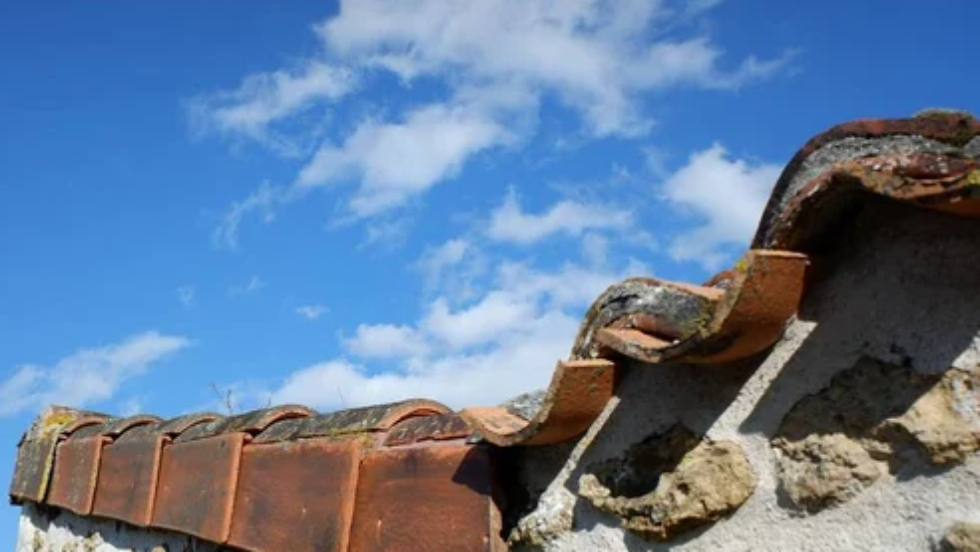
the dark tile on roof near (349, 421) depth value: 2.3m
